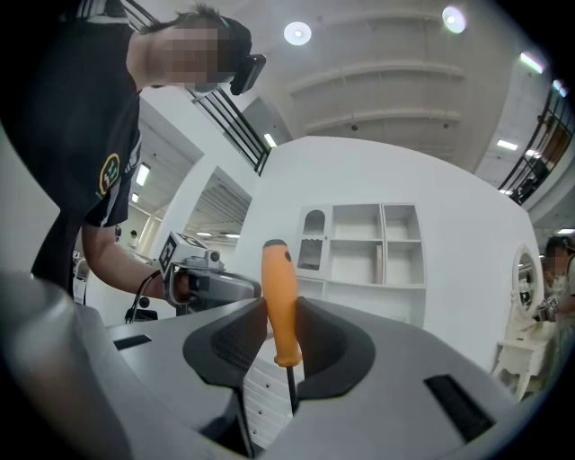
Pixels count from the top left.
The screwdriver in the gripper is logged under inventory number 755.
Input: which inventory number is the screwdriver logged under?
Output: Number 755.
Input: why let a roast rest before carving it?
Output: Resting helps the meat hold on to its juices when you cut it.
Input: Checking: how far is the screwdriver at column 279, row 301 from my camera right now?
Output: ~0.10 m
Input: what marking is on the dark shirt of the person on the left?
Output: There's a round yellow logo on it.
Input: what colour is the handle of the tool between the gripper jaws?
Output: The handle is orange.
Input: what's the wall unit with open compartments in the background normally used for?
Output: It's normally used for storing or displaying things.
